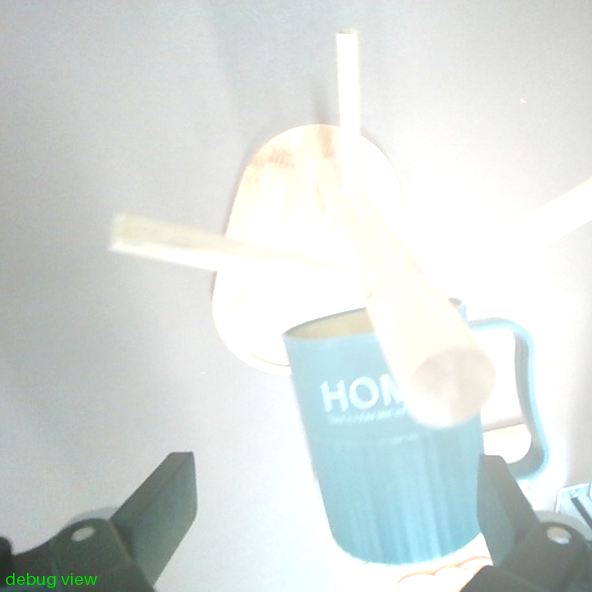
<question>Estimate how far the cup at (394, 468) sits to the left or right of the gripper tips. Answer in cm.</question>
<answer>right by 2.1</answer>
